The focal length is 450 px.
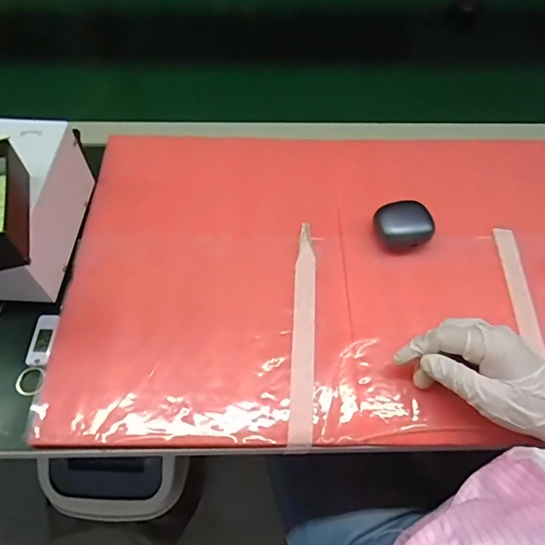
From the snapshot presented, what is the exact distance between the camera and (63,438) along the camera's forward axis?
0.363 metres

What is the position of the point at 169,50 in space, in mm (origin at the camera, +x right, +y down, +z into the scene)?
(-207, -448, 914)

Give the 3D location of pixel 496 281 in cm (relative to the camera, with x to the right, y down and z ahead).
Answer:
(21.7, 0.9, 44.1)

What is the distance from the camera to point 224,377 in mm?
385

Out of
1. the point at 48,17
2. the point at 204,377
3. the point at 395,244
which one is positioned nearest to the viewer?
the point at 204,377

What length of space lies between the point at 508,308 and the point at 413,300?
3.54 inches

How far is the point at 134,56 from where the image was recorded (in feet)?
3.074

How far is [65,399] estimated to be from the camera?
379 millimetres

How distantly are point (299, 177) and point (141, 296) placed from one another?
0.210m

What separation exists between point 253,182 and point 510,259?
0.274 meters

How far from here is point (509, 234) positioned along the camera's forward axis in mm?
469

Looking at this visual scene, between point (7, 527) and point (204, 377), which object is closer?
point (204, 377)

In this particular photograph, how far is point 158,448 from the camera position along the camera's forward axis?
14.24 inches

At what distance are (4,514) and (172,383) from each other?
2.669 ft

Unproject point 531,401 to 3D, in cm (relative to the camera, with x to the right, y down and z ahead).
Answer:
(18.3, 9.1, 32.0)

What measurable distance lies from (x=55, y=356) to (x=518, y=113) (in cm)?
85.4

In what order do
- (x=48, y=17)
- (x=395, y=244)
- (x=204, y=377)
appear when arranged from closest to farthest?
(x=204, y=377) < (x=395, y=244) < (x=48, y=17)

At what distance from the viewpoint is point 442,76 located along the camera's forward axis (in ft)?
2.536

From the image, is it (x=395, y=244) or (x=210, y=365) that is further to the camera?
(x=395, y=244)

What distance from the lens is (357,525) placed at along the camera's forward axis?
1.525 feet

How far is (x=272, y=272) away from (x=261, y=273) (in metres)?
0.011

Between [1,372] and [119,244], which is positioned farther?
[119,244]

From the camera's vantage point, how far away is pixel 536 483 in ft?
0.869
